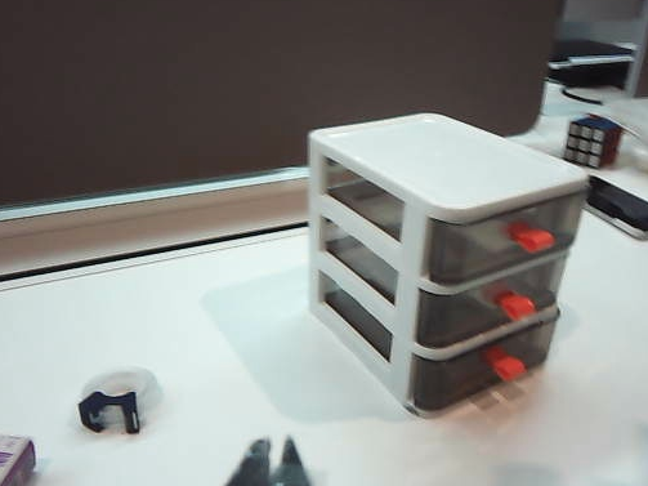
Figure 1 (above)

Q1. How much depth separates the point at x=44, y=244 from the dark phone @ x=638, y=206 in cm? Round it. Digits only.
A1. 9

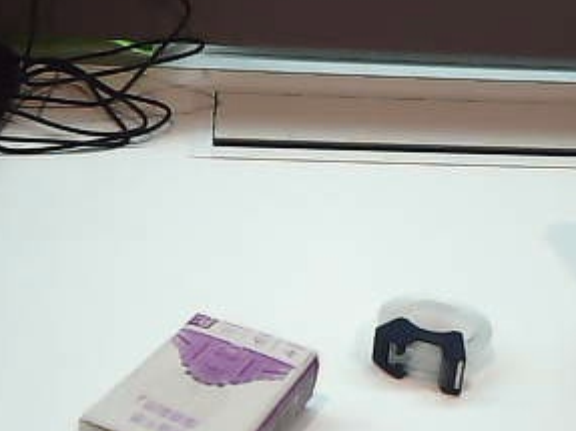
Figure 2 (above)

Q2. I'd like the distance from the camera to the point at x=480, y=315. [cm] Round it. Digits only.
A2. 39

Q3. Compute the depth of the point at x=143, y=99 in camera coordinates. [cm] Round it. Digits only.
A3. 60

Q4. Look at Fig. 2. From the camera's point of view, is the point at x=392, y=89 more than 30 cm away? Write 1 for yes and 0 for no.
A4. 1

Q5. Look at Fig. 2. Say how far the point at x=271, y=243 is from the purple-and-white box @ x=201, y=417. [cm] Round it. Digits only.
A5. 17

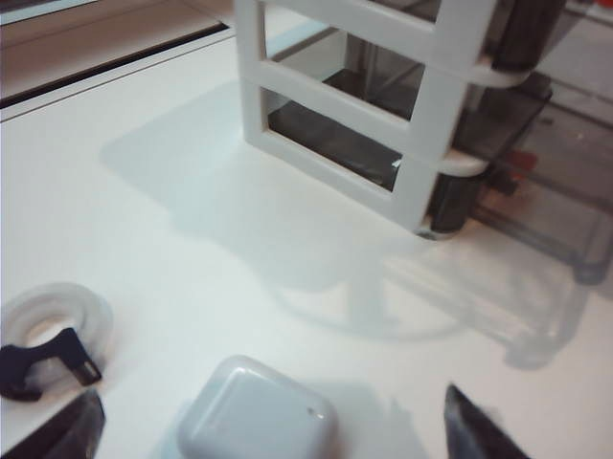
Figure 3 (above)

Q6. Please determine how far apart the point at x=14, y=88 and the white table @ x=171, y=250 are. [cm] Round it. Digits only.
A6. 22

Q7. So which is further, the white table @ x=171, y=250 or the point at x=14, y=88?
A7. point at x=14, y=88

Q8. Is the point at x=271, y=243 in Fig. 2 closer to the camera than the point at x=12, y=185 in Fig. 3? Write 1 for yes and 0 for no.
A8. 0

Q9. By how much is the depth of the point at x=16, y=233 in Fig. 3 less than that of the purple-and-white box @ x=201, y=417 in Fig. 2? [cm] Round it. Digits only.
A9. 6

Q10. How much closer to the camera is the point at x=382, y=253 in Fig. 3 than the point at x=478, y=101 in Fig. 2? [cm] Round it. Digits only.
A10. 40

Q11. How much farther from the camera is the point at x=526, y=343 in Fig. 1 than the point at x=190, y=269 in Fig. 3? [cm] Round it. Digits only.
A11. 20

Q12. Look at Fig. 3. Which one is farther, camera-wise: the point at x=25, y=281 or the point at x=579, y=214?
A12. point at x=579, y=214

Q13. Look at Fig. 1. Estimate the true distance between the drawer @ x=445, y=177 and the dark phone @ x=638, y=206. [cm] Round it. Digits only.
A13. 45

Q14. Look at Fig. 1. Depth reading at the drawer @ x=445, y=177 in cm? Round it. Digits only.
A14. 37

